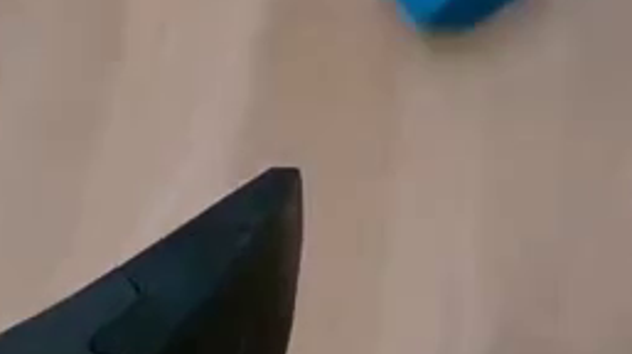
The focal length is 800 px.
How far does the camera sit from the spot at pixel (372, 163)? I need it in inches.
8.5

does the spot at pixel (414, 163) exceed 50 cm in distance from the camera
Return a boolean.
false

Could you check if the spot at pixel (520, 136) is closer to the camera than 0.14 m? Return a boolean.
false

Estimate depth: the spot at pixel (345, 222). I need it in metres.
0.215

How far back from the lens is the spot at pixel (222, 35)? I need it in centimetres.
24.6

